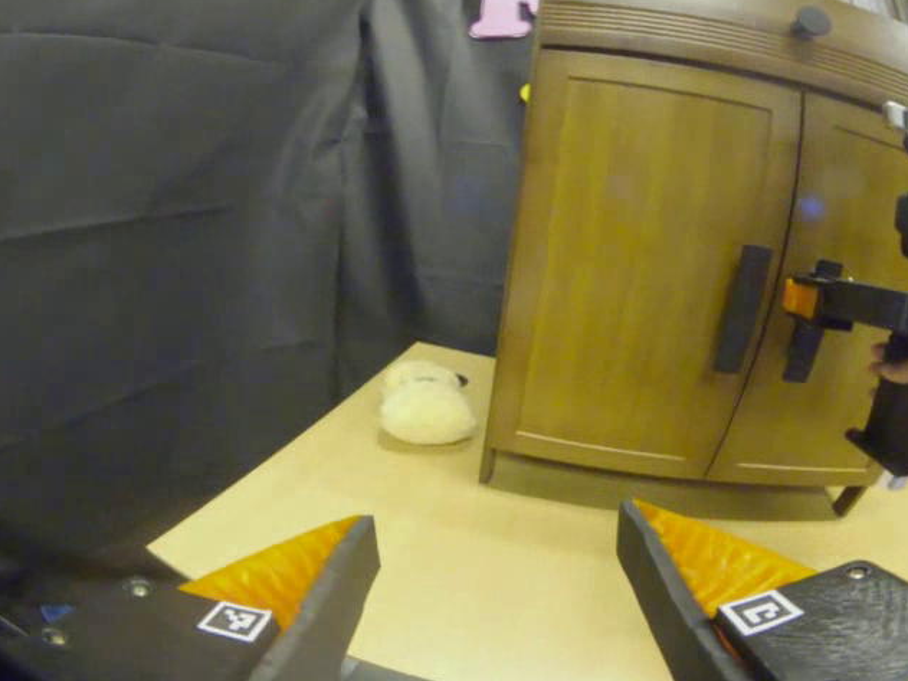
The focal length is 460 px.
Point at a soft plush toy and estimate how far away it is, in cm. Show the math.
Location: (425, 413)
Edge pixels: (383, 402), (466, 402)
Size in the image = 466 - 383 = 83 px
True size ≈ 13.3 cm
Distance from the camera = focal length · true size / size in the image = 460 · 13.3 / 83 = 73.7 cm
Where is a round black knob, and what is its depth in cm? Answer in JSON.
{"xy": [807, 25], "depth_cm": 32.1}
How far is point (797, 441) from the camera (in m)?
0.453
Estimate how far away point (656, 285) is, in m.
0.471
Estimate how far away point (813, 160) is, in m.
0.379
